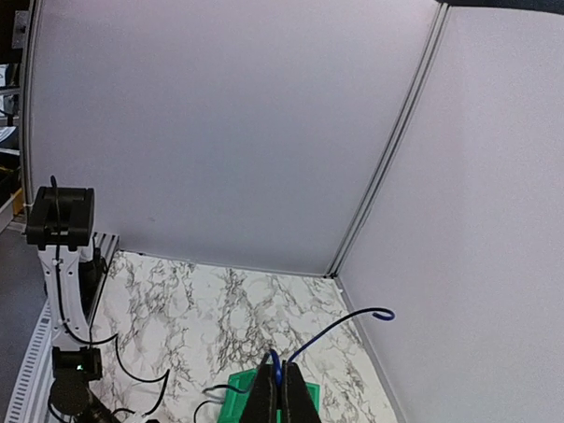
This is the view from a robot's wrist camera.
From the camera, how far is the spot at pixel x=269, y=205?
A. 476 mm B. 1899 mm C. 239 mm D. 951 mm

D

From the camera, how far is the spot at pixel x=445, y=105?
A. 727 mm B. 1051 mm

A

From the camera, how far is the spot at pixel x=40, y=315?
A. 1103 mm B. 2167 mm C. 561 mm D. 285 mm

C

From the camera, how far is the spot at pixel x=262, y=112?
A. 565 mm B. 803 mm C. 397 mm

B

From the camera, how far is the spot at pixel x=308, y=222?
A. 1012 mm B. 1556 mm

A

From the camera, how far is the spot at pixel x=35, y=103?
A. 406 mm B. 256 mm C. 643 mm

C

